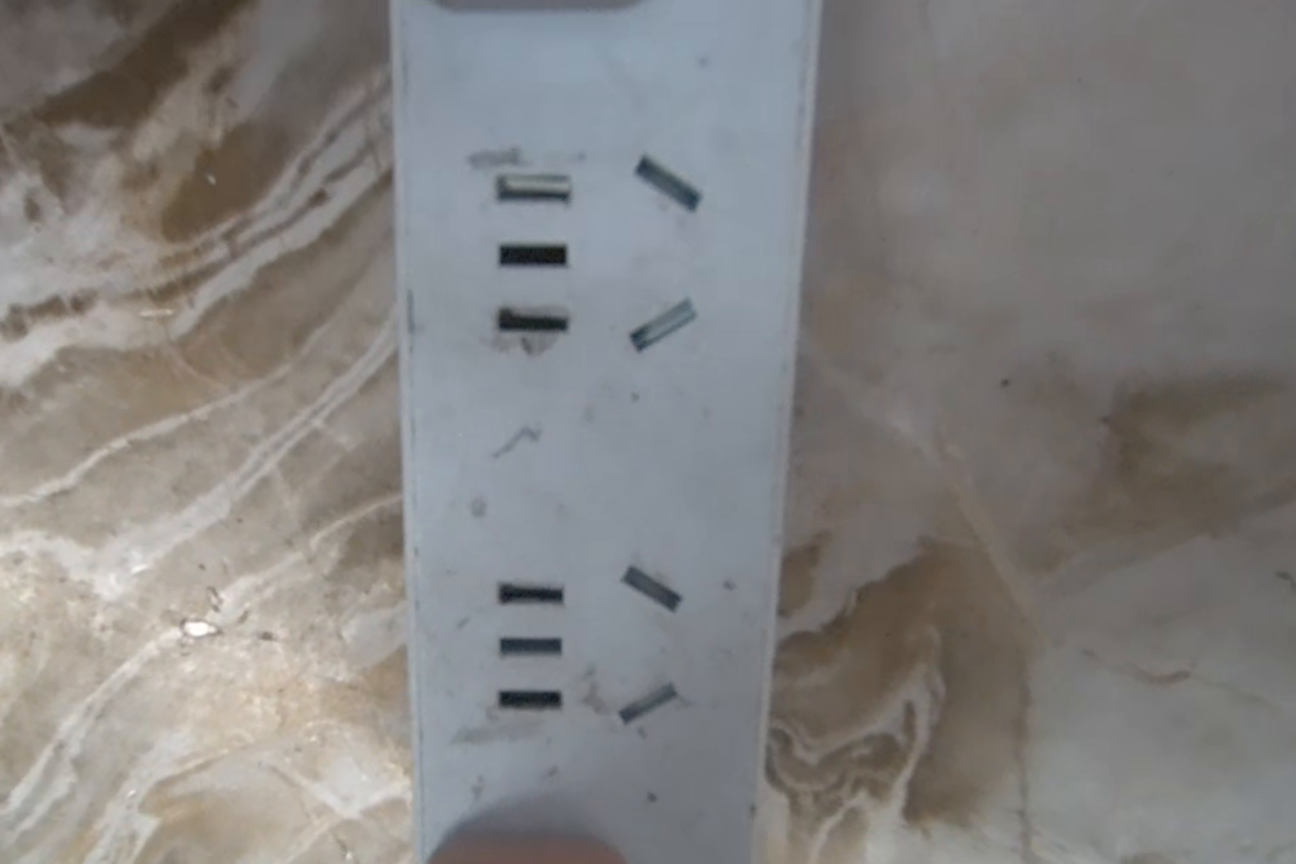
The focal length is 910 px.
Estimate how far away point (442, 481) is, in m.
0.10
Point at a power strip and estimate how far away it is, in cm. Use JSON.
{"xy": [602, 133], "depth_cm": 9.6}
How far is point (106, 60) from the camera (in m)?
0.12
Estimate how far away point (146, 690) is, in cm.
13.9
